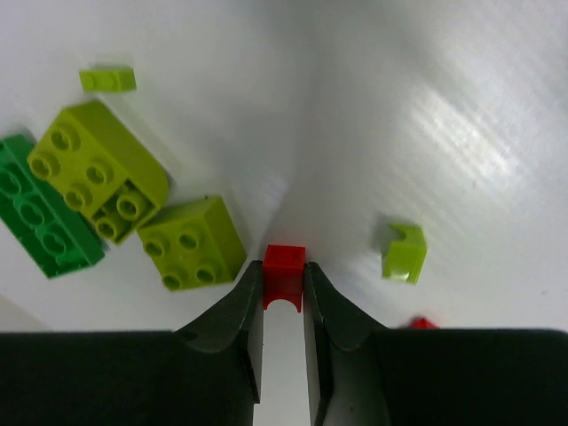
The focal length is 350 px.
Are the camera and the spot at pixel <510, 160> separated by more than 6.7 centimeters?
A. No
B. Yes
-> B
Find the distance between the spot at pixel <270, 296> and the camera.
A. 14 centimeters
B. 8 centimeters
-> A
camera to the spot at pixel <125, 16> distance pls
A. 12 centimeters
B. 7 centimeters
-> A
